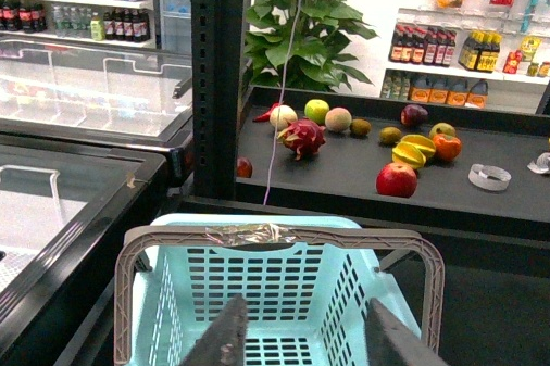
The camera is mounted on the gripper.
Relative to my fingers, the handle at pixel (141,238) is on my left.
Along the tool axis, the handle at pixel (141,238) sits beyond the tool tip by 24.1 cm.
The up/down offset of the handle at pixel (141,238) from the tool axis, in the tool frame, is 12.5 cm down.
